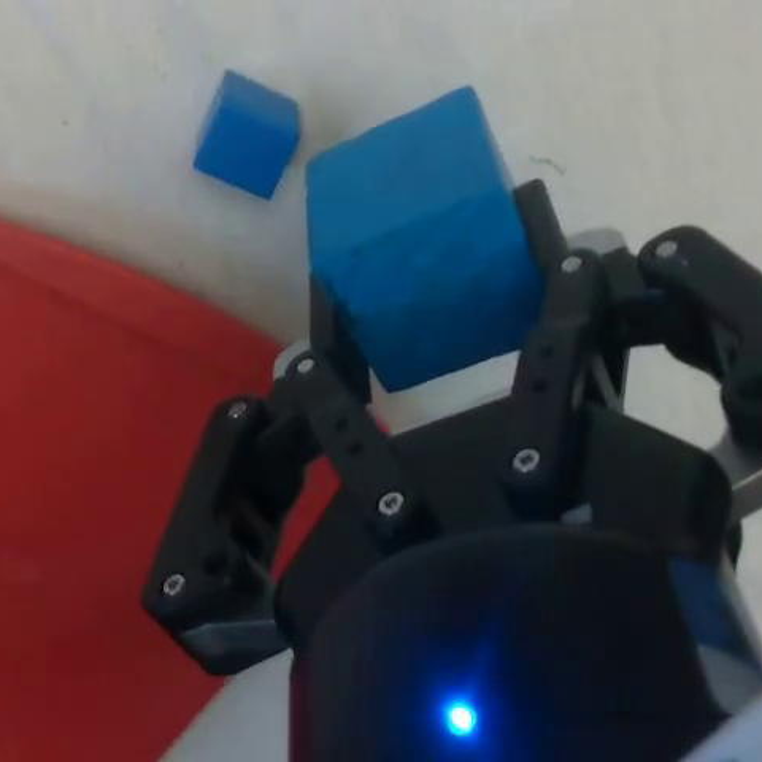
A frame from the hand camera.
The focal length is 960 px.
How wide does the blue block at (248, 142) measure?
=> roughly 3 cm
